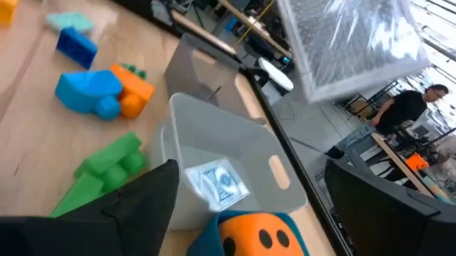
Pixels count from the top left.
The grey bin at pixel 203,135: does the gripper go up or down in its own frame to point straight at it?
In the gripper's frame, the vertical direction toward the grey bin at pixel 203,135 is down.

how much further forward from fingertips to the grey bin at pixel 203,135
Ignoring sideways offset, the grey bin at pixel 203,135 is ahead of the fingertips along the gripper's axis by 8.6 inches.

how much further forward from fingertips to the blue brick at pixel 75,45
Ignoring sideways offset, the blue brick at pixel 75,45 is ahead of the fingertips along the gripper's axis by 8.8 inches.

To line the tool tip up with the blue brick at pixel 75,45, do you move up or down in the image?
To point right at the blue brick at pixel 75,45, the image-frame shift for the gripper is up.

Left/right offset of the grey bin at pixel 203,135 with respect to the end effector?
The off-center distance of the grey bin at pixel 203,135 from the gripper centerline is 1.9 inches to the left.

